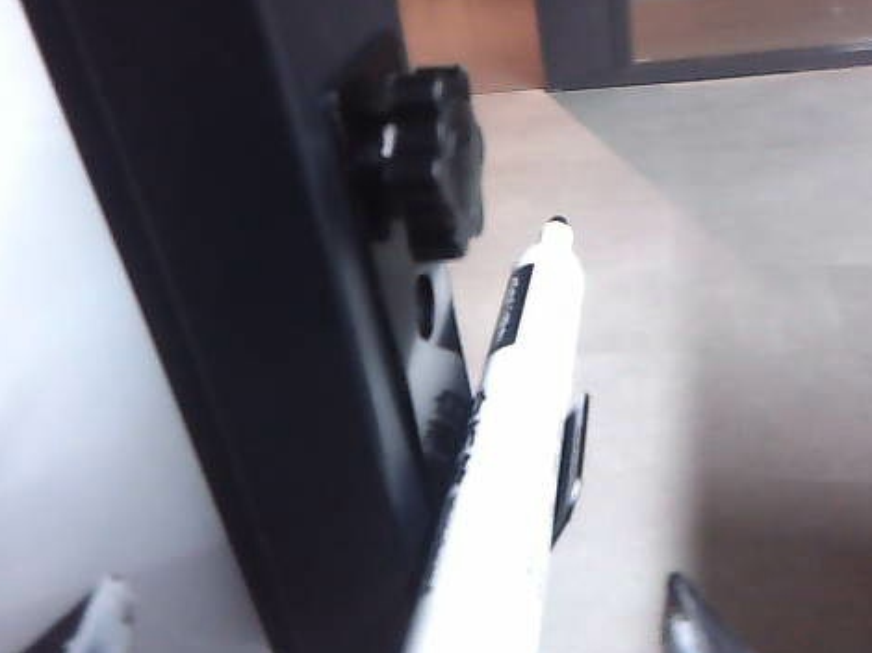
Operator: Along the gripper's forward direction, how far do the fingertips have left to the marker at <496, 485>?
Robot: Roughly 24 millimetres.
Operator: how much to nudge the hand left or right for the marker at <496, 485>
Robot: Probably 11 millimetres to the right.
